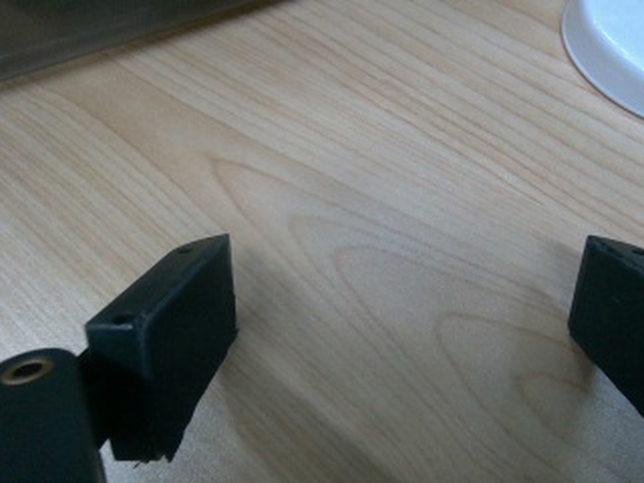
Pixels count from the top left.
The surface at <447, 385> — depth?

92 mm

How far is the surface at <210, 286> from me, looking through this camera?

82 mm

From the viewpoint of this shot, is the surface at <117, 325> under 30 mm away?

nope

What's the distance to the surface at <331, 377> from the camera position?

96 mm

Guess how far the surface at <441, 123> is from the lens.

127 mm

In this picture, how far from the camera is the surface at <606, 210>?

109 mm

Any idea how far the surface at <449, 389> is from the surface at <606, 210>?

65 mm

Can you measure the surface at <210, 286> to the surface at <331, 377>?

34 mm

